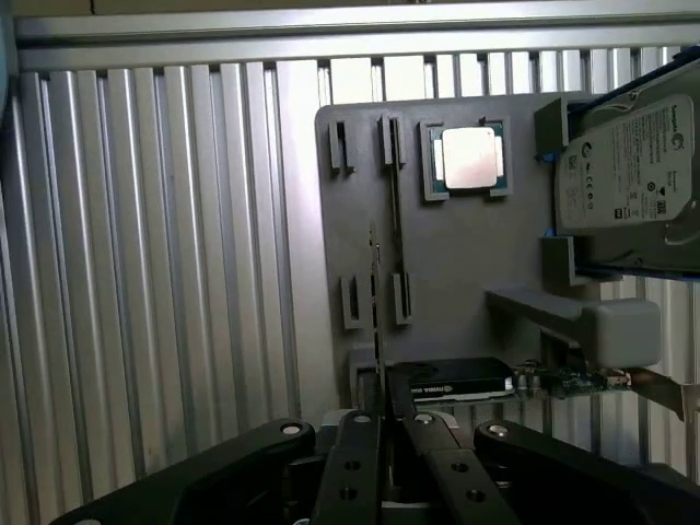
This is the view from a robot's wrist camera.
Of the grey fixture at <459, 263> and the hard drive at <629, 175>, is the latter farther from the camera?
No.

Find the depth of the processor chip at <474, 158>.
30.2 cm.

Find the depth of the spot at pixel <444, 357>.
32.3 cm.

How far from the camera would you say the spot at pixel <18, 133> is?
30.3 cm.

